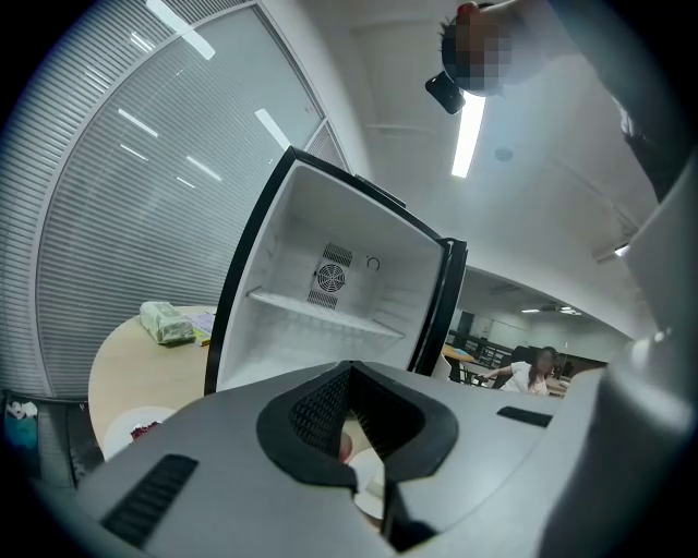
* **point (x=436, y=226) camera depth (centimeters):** 257.8
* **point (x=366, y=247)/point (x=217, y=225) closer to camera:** point (x=366, y=247)
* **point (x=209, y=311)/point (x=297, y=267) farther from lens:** point (x=209, y=311)
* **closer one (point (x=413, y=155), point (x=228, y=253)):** point (x=228, y=253)
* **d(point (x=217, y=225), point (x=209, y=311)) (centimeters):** 47.0
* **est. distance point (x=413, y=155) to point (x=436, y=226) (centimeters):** 121.7
